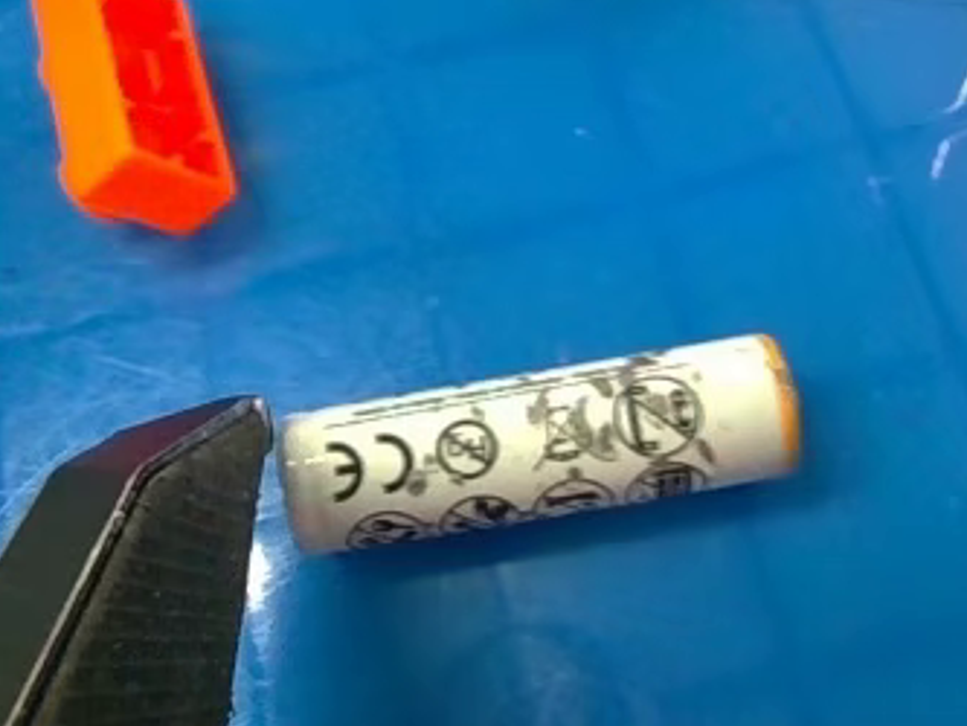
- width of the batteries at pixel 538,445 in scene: 0.5 in
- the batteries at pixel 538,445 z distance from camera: 4.2 in
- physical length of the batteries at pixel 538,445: 1.9 in
